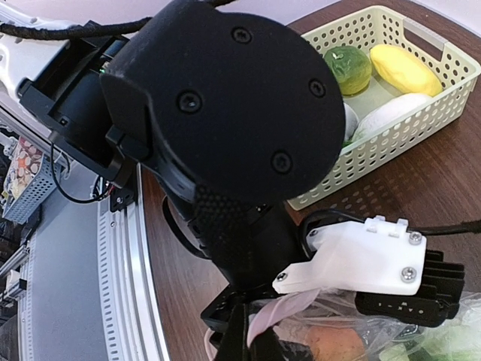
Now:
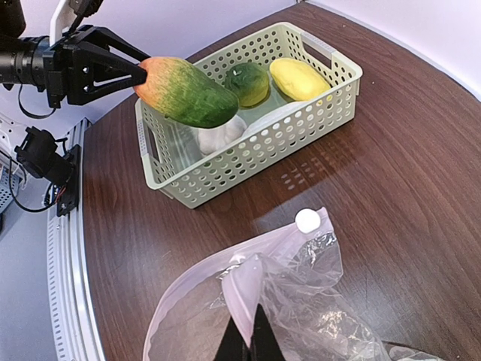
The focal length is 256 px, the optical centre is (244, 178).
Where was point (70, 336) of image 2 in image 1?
[129, 351]
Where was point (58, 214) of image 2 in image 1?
[113, 209]
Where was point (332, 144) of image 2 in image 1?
[444, 143]
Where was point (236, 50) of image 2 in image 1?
[331, 32]
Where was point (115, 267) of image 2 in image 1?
[192, 276]
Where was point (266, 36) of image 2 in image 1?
[361, 19]
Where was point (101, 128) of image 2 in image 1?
hidden
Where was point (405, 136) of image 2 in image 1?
out of view
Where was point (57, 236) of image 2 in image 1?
[111, 234]
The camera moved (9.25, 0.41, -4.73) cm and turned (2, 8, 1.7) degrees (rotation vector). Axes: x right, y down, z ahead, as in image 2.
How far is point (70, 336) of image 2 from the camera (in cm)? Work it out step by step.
In image 1: (129, 351)
Lens distortion: too large to triangulate
Depth by eye: about 29.7 cm
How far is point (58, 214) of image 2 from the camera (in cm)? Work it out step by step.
In image 1: (113, 209)
Lens distortion: too large to triangulate
Depth by eye: about 44.1 cm
